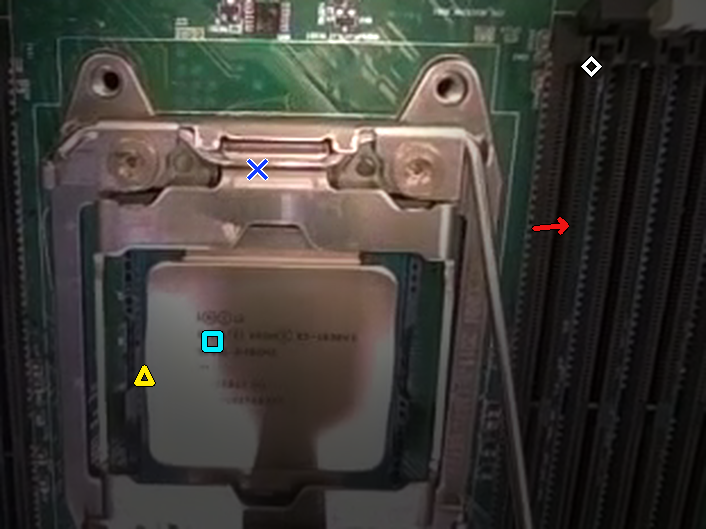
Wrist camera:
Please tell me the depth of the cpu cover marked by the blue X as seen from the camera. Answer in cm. About 14.5cm
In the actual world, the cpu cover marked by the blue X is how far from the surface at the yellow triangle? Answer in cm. About 4.1cm
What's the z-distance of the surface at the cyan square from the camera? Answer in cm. About 14.9cm
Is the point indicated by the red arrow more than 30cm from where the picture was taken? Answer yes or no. No
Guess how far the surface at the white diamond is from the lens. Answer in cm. About 14.4cm
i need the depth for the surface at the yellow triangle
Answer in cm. About 15.1cm
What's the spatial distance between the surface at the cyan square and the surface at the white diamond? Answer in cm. About 7.3cm
